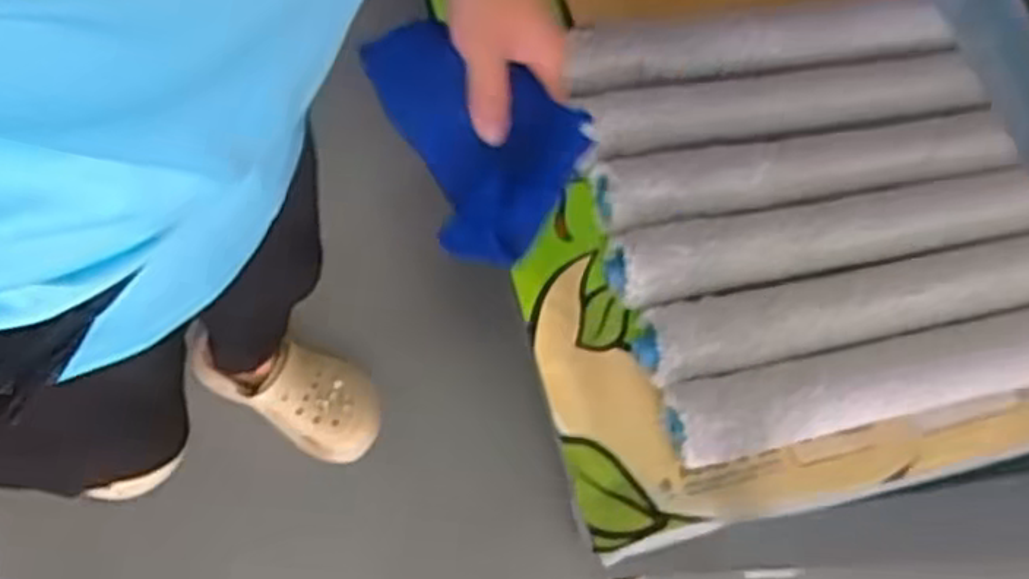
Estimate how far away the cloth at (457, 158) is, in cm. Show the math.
Edges: (359, 51), (566, 189)
Real size ≈ 13.3 cm
Size in pixels = √((566 − 359)² + (189 − 51)²) = 249 px
Focal length ≈ 940 px
Distance = focal length × real size / size in pixels = 940 × 13.3 / 249 = 50.2 cm
